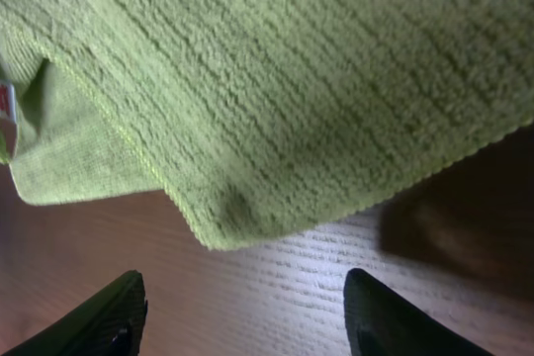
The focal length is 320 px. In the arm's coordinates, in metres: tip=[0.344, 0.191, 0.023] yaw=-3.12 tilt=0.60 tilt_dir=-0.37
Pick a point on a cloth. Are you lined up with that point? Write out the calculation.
Cloth: at (156, 118)
Where the gripper would land if it went straight down: (288, 251)
Gap right in the picture ~ -0.039 m
Gap up in the picture ~ 0.051 m
Picture right, in the arm's axes = (cos(yaw), sin(yaw)) = (cos(-3.12), sin(-3.12)) = (-1.000, -0.022)
Picture up, in the arm's axes = (-sin(yaw), cos(yaw)) = (0.022, -1.000)
Move = gap right * picture right + gap up * picture up = -0.039 * (-1.000, -0.022) + 0.051 * (0.022, -1.000) = (0.040, -0.050) m
Goal = tip + move = (0.344, 0.191) + (0.040, -0.050) = (0.384, 0.141) m
Length of the move = sqrt(0.040**2 + (-0.050)**2) = 0.064 m
Lined up (within 0.02 m)? 0.064 >= 0.02, so no
